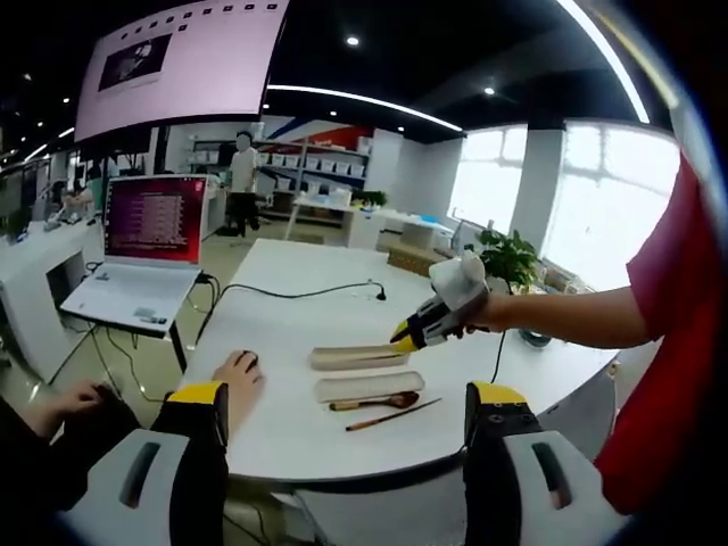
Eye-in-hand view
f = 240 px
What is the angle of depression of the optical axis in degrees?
21
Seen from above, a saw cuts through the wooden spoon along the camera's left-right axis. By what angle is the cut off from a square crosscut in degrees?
76
